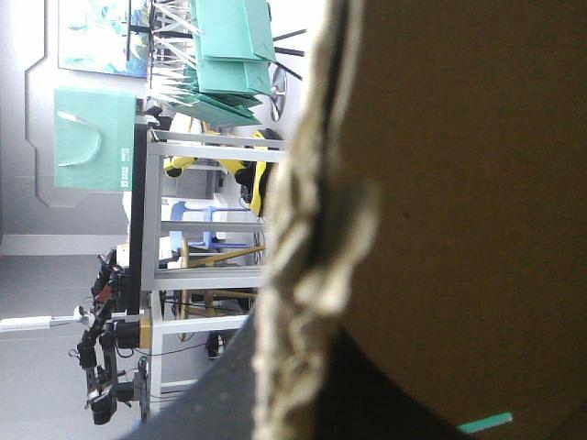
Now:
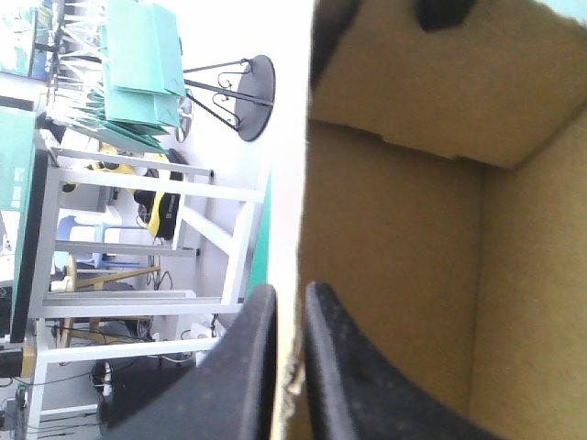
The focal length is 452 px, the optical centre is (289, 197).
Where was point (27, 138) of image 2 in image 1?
[130, 118]
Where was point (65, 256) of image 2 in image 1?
[178, 238]
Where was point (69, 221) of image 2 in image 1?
[180, 206]
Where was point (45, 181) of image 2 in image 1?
[146, 153]
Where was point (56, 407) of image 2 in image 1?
[176, 380]
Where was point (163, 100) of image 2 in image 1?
[254, 67]
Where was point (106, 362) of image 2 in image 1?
[219, 334]
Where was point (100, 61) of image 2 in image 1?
[192, 36]
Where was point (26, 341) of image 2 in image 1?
[142, 313]
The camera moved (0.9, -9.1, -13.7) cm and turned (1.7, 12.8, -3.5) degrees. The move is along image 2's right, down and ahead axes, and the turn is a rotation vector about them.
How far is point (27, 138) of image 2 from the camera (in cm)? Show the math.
Match in image 1: (130, 118)
Lens distortion: small
With the camera's turn undone = (130, 118) rotated by (-1.7, -12.8, 3.5) degrees = (12, 110)
Shift in y = 110 - 138 = -28 px
Pixels from centre = 110 - 197 = -87 px
Depth = (focal length × move down - pixels from centre × move ahead) / shift = (452 × (-9.1) - (-87) × (-13.7)) / (-28) = (-4113.2 - 1191.9) / (-28) = -5305.1 / (-28) = 189.5 cm
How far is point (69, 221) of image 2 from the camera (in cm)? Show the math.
Match in image 1: (180, 206)
Lens distortion: small
With the camera's turn undone = (180, 206) rotated by (-1.7, -12.8, 3.5) degrees = (64, 210)
Shift in y = 210 - 221 = -11 px
Pixels from centre = 210 - 197 = 13 px
Depth = (focal length × move down - pixels from centre × move ahead) / shift = (452 × (-9.1) - 13 × (-13.7)) / (-11) = (-4113.2 - (-178.1)) / (-11) = -3935.1 / (-11) = 357.7 cm
